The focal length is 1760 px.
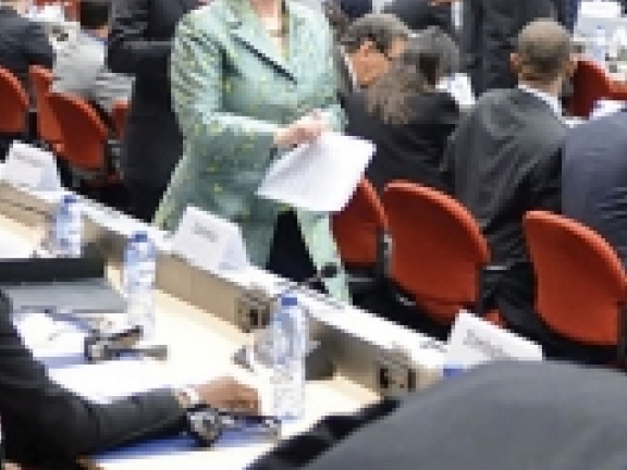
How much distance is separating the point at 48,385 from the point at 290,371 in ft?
2.28

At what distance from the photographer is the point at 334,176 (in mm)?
4251

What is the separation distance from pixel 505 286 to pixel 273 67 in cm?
132

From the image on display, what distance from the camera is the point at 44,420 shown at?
118 inches

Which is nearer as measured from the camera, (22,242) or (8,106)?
(22,242)

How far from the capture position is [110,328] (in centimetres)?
401

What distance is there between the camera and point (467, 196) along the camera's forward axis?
221 inches

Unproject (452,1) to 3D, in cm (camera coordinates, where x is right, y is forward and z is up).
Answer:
(73, 927, 123)

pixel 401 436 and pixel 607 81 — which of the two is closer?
pixel 401 436

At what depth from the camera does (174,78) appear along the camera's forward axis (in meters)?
4.43

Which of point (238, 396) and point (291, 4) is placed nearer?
point (238, 396)

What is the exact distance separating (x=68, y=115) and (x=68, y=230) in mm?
3170

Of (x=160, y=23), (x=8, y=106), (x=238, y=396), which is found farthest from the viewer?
(x=8, y=106)

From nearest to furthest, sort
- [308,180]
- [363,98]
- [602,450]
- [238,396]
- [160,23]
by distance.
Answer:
[602,450] < [238,396] < [308,180] < [160,23] < [363,98]

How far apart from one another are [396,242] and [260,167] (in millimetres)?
1103

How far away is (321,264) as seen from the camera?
4595 mm

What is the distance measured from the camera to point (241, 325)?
4114 mm

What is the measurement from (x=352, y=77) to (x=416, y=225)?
1617 millimetres

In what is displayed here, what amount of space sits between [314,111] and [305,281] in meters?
0.44

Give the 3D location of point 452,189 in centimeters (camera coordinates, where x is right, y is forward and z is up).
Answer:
(47, 597, 15)

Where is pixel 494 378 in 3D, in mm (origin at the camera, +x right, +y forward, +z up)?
(139, 1352, -109)

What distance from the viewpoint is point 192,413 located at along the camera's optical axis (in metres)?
3.29

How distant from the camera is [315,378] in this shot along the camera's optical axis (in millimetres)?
3692
